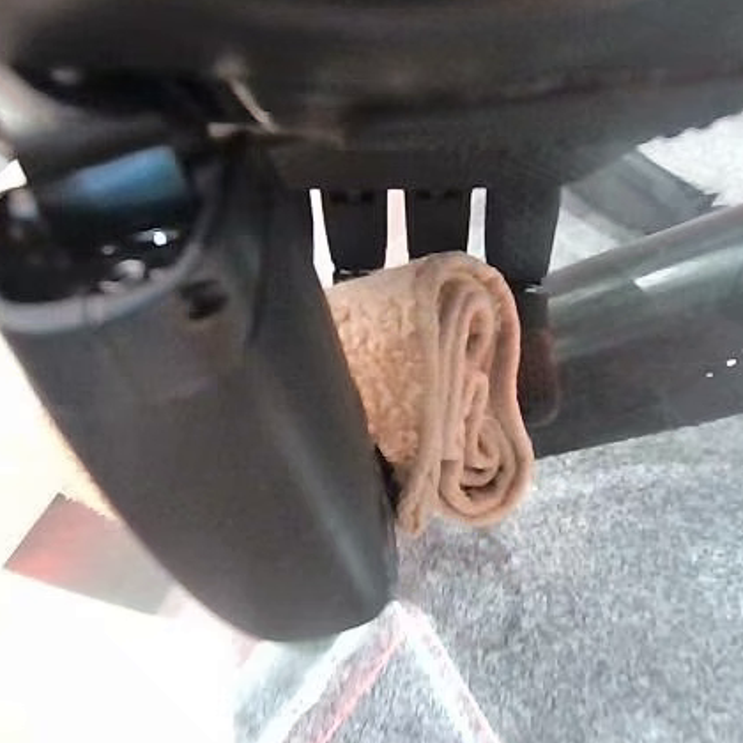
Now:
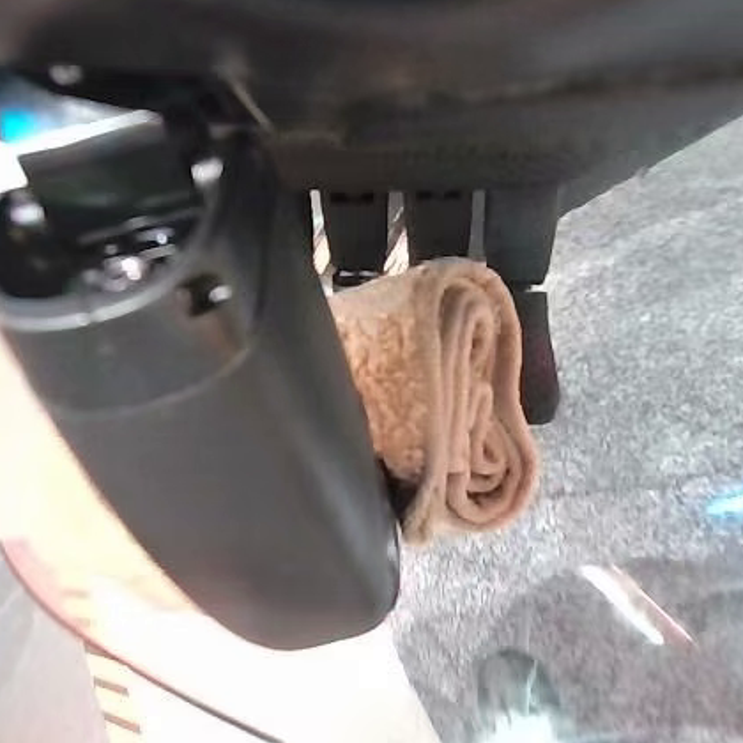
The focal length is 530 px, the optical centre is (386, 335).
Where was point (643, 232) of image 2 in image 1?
[625, 469]
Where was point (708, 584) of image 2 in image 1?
out of view
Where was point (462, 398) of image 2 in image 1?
moved
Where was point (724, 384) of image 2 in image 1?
[688, 666]
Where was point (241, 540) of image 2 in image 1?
on the gripper
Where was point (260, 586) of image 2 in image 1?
on the gripper
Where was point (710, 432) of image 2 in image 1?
[666, 720]
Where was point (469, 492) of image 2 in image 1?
on the gripper
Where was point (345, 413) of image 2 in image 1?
on the gripper
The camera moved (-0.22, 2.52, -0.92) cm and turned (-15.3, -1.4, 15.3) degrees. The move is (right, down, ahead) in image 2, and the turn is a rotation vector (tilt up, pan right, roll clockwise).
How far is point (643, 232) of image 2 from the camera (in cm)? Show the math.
Match in image 1: (625, 469)
Lens distortion: small
Without the rotation = (625, 469) rotated by (15.3, 1.4, -15.3) degrees = (645, 258)
Parallax in y = 258 − 232 = 26 px
Pixels from centre = 258 − 335 = -77 px
Depth = (focal length × move down − pixels from centre × move ahead) / parallax = (530 × 2.52 − (-77) × (-0.92)) / 26 = (1335.6 − 70.84) / 26 = 1264.76 / 26 = 48.6 cm
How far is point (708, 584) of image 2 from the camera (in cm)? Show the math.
Match in image 1: out of view, so can't triangulate
Depth ≈ 39.5 cm
